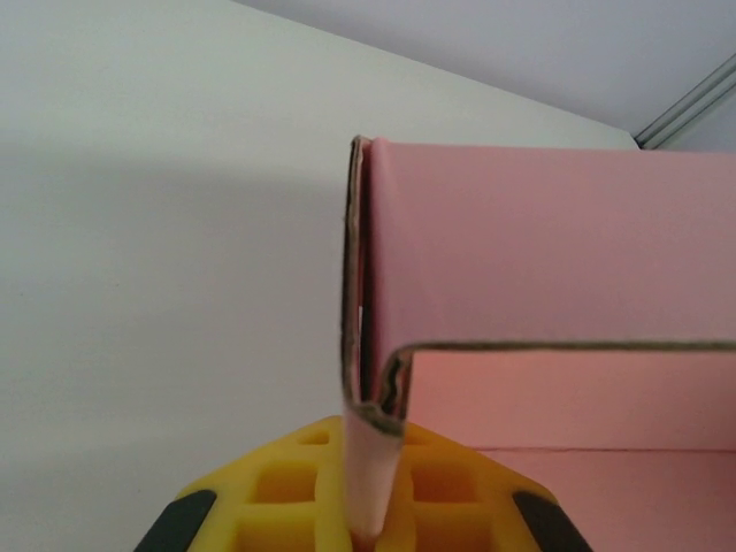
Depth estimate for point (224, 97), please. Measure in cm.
About 34 cm

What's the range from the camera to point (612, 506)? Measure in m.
About 0.15 m

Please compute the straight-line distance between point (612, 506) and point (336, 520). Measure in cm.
About 14 cm

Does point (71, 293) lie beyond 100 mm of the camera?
Yep

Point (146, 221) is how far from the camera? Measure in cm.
About 26 cm

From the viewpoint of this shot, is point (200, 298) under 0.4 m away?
Yep

